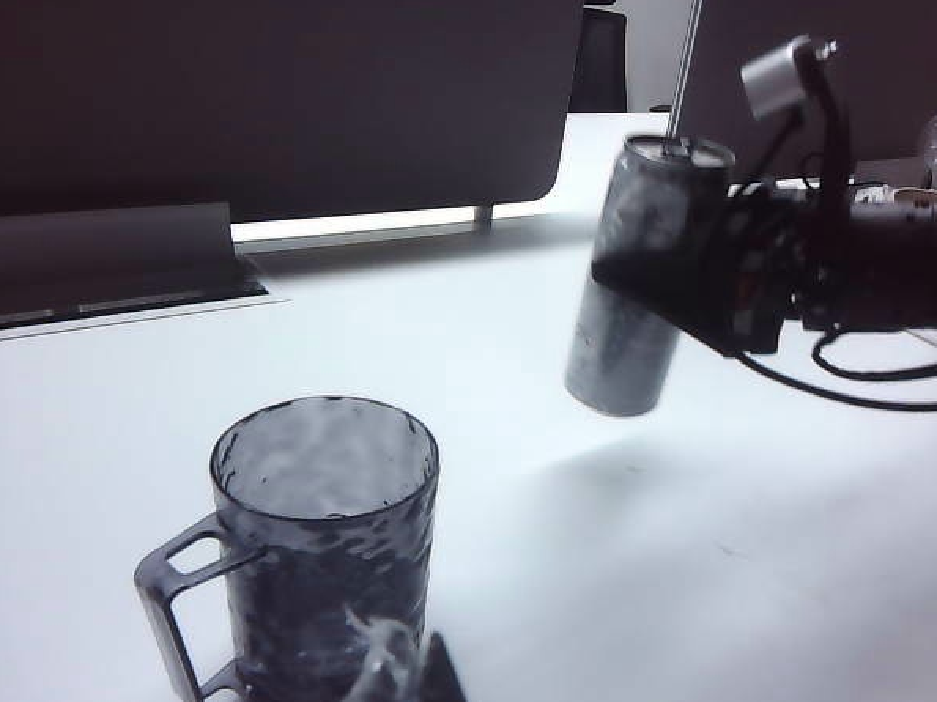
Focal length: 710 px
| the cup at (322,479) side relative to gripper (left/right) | left |
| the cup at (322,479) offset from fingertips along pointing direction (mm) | 168 |
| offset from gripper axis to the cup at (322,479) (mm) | left: 58; down: 99 |
